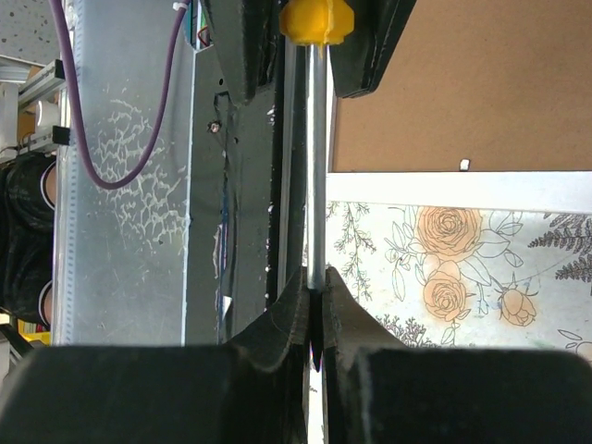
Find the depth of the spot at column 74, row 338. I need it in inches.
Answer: ~26.0 in
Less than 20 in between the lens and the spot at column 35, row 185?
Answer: No
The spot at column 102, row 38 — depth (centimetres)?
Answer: ~60.2 cm
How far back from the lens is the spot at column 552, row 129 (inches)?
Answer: ~6.8 in
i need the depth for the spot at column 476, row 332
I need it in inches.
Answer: ~8.4 in
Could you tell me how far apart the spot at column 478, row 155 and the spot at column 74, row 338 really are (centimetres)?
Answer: ~68.1 cm
